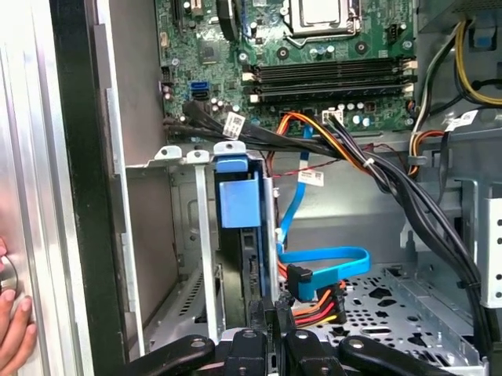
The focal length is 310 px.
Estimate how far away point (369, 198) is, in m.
0.328
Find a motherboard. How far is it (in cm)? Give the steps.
Position in the image: (259, 59)
Edges: (161, 65), (416, 65)
Span in pixels = 416 - 161 = 255 px
Actual span ~ 23.8 cm
Depth = focal length * actual span / span in pixels = 310 * 23.8 / 255 = 28.9 cm
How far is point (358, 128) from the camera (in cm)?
30.4
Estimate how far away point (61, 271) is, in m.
0.352
